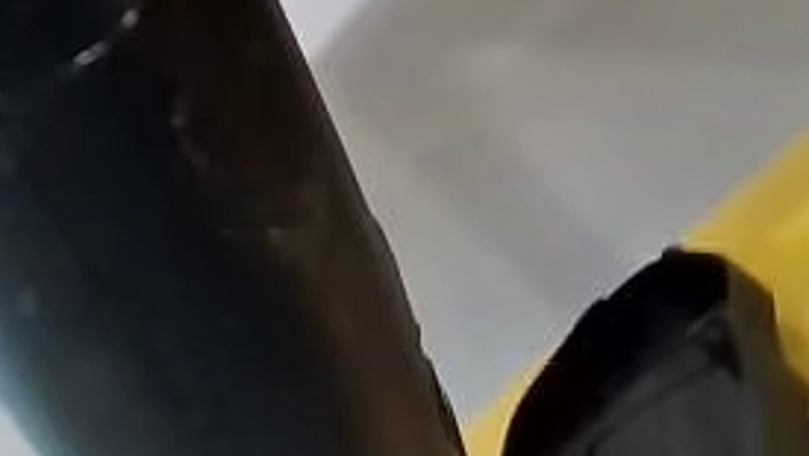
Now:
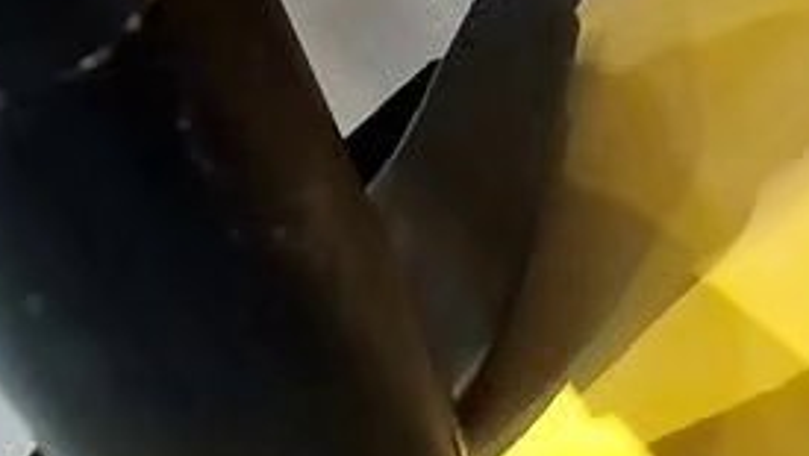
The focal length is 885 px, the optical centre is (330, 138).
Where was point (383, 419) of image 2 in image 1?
on the gripper
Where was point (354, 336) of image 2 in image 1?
on the gripper
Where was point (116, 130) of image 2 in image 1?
on the gripper
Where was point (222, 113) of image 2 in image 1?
on the gripper
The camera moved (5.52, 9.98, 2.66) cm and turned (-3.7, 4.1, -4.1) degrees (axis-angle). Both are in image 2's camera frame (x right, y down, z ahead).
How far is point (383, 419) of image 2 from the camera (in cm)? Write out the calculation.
In image 1: it moves with the camera, so can't triangulate
Depth: about 8.3 cm
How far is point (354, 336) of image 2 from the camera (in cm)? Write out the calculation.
In image 1: it moves with the camera, so can't triangulate
Depth: about 7.9 cm
